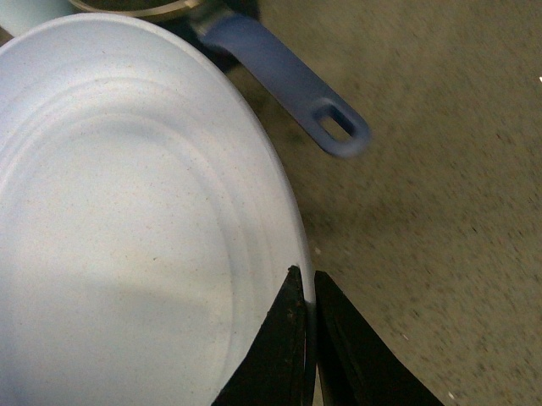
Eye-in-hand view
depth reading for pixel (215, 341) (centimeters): 12.2
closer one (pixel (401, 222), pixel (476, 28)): pixel (401, 222)
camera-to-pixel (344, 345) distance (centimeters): 7.0
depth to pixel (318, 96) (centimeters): 19.7
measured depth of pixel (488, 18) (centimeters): 31.8
